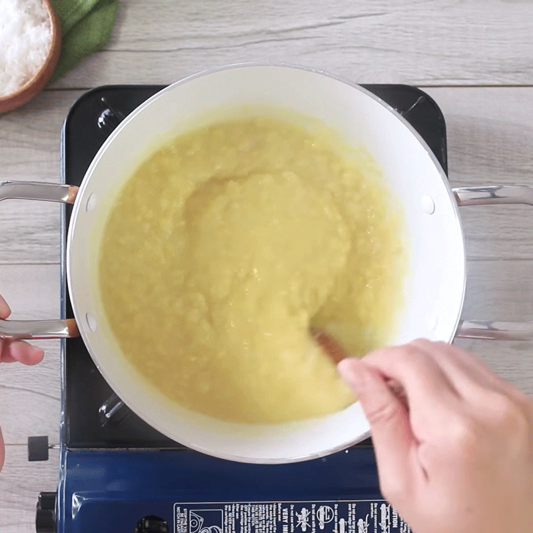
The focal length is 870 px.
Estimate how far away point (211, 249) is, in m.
0.633
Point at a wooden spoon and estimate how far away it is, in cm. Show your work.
Pixel: (342, 354)
Opposite edges: (309, 330), (408, 402)
Size in the image = √((408 - 309)² + (402 - 330)²) = 122 px
Actual size ≈ 8.7 cm
Distance = focal length × actual size / size in the image = 870 × 8.7 / 122 = 62.0 cm
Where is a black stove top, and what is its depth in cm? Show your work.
Pixel: (77, 156)
Opposite edges: (64, 442), (373, 84)
Size in the image = √((373 - 64)² + (442 - 84)²) = 473 px
Actual size ≈ 33.6 cm
Distance = focal length × actual size / size in the image = 870 × 33.6 / 473 = 61.8 cm
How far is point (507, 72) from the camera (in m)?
0.689
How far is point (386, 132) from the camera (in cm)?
59.9
